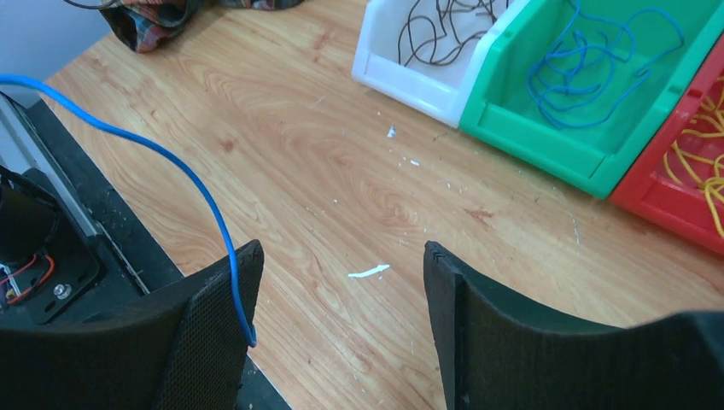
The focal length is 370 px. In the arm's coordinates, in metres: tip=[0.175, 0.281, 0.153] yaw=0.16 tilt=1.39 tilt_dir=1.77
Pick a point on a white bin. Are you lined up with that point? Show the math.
White bin: at (433, 89)
Where the gripper would land if lowered straight down: (389, 323)
Gap right in the picture ≈ 0.051 m
Gap up in the picture ≈ 0.181 m
Picture right, in the arm's axes = (cos(yaw), sin(yaw)) = (cos(0.16), sin(0.16)) = (0.987, 0.159)
Picture up, in the arm's axes = (-sin(yaw), cos(yaw)) = (-0.159, 0.987)
Move = gap right · picture right + gap up · picture up = 0.051 · (0.987, 0.159) + 0.181 · (-0.159, 0.987) = (0.022, 0.187) m
Target = tip + move = (0.175, 0.281) + (0.022, 0.187) = (0.197, 0.468) m
Distance to move = √(0.022² + 0.187²) = 0.188 m
Lined up (within 0.02 m)? 0.188 ≥ 0.02, so no
